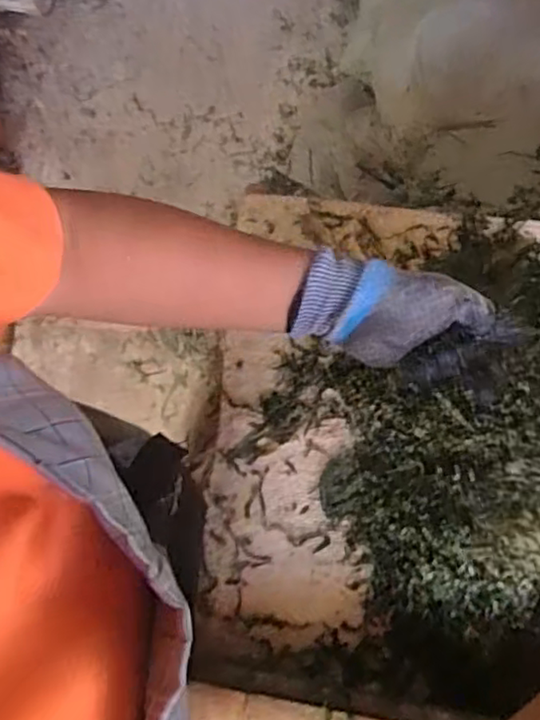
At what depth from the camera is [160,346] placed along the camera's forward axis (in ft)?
4.54

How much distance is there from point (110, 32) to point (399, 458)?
4.337 ft

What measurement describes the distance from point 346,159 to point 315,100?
414mm

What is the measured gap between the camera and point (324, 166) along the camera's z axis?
1141 mm

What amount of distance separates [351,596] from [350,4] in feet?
4.57

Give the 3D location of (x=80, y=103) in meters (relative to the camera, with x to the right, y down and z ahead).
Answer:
(-0.434, -0.609, 1.457)

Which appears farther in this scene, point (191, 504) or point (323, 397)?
point (191, 504)

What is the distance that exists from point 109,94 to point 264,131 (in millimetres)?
374

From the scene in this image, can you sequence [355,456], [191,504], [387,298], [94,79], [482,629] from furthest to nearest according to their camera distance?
[94,79] → [191,504] → [355,456] → [482,629] → [387,298]

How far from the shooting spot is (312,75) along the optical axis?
4.801 ft

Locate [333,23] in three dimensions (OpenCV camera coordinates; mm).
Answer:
(159, -825, 1453)

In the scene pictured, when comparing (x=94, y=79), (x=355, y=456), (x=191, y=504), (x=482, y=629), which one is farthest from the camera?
(x=94, y=79)

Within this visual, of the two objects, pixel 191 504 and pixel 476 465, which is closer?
pixel 476 465

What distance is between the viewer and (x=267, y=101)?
4.796 feet

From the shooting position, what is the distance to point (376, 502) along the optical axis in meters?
0.66

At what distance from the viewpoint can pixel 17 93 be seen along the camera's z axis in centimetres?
144.0

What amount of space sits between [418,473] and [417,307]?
286 millimetres

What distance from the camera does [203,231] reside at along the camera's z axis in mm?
396

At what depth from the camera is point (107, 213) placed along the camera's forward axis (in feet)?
1.24

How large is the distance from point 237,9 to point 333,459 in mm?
1279

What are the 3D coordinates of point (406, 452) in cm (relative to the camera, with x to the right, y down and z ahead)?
(14.4, 8.9, 66.4)

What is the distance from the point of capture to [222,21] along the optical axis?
1499 mm

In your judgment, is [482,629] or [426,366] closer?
[426,366]
